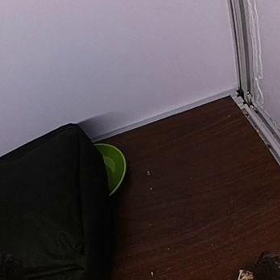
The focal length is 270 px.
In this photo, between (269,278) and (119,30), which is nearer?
(269,278)

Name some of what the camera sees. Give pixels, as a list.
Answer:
- green bowl (112, 166)

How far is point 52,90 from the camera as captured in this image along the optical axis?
522 millimetres

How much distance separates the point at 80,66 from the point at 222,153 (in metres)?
0.312

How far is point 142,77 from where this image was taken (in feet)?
1.765

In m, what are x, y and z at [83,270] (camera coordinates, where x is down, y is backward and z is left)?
(0.165, -0.313, 0.070)

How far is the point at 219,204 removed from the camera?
15.95 inches

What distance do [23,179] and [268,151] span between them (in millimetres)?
426

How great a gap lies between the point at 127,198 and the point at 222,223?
16.8 cm

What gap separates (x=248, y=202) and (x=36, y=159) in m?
0.359

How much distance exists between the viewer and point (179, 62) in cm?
53.0

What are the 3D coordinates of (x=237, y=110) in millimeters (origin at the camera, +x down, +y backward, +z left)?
(-59, -536, -203)

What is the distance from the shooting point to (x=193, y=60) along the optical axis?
53.0 cm

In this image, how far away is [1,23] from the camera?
0.410 m

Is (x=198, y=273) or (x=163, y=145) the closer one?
(x=198, y=273)

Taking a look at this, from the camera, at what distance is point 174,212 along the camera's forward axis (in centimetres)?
42.1

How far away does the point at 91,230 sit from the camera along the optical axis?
34.7 cm

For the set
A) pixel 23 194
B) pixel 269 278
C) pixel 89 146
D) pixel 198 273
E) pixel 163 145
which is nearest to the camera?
pixel 269 278
